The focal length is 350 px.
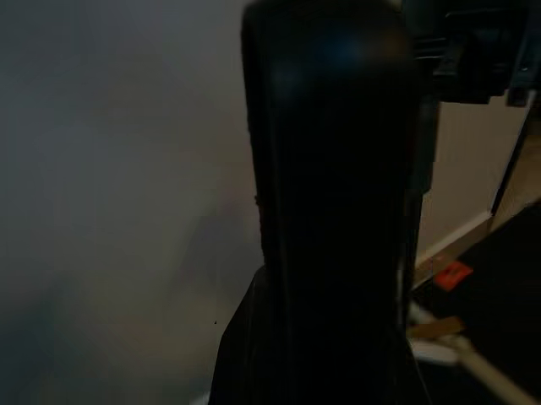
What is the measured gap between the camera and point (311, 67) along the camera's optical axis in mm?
39

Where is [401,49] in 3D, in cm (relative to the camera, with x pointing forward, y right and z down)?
(4.1, 1.5, -1.8)

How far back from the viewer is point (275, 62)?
3.9 centimetres

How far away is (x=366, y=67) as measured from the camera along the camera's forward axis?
4.0 cm

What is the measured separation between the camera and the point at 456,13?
0.168 meters

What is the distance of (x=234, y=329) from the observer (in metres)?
0.086

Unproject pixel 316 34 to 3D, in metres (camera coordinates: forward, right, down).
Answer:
(0.039, 0.005, -0.019)

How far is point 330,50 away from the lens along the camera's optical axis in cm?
3.9

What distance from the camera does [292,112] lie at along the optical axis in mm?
40

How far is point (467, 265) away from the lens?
880 mm

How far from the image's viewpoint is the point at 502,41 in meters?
0.164

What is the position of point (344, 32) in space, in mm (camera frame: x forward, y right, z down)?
(39, 8, -19)
